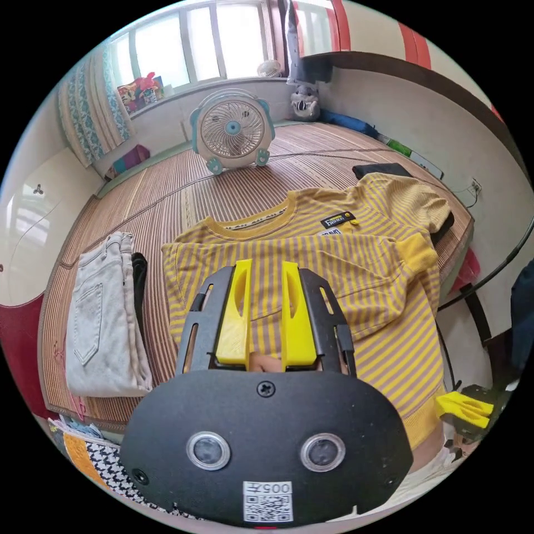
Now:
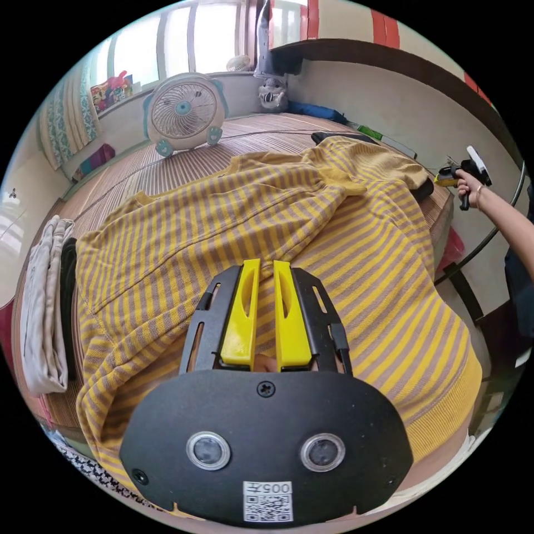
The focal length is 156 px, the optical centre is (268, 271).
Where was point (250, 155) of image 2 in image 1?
[304, 191]
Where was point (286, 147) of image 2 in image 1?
[329, 176]
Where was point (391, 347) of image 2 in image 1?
[397, 356]
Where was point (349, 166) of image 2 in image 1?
[386, 207]
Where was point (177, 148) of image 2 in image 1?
[227, 166]
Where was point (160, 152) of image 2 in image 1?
[211, 170]
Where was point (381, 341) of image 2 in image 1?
[391, 352]
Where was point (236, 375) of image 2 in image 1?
on the gripper
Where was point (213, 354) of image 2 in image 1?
on the gripper
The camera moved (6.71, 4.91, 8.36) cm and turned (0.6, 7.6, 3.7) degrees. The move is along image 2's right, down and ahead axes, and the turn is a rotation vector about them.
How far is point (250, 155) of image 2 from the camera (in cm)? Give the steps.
Same point in image 1: (304, 191)
Lens distortion: too large to triangulate
Depth ≈ 27.9 cm
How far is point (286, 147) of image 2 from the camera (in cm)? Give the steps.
Same point in image 1: (329, 176)
Lens distortion: too large to triangulate
Depth ≈ 36.2 cm
